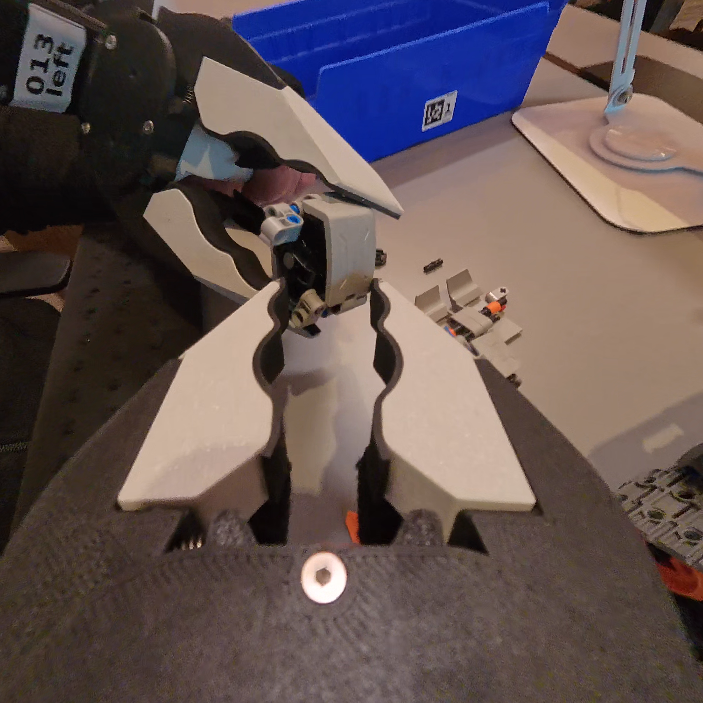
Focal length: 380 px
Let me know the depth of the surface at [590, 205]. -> 33.1 cm.
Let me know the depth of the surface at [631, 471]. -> 21.1 cm.
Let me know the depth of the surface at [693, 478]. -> 16.6 cm.
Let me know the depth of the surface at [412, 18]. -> 46.9 cm.
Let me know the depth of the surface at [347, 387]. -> 24.1 cm.
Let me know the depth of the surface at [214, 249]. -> 15.9 cm.
